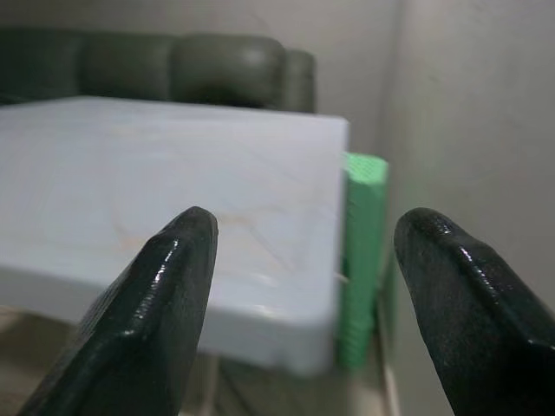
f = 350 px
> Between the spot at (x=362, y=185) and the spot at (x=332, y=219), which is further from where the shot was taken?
The spot at (x=362, y=185)
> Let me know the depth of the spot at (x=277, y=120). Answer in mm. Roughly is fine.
809 millimetres
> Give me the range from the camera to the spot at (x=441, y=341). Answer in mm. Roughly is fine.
78 millimetres
